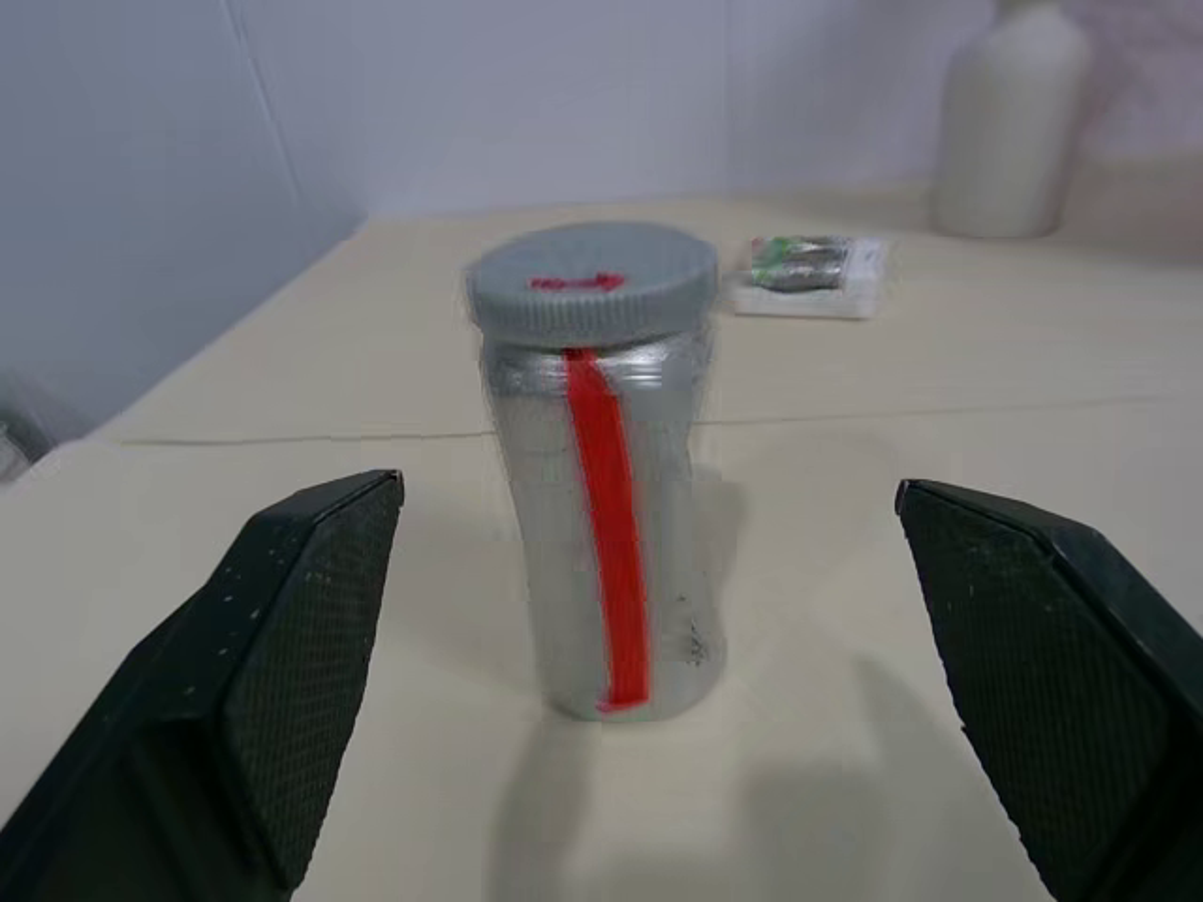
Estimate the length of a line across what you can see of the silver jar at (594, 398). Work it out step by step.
Real span ≈ 12.1 cm
Edge pixels: (590, 224), (602, 718)
Span in pixels = sqrt((602 - 590)^2 + (718 - 224)^2) = 494 px
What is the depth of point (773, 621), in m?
0.211
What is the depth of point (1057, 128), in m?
0.452
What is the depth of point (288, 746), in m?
0.066
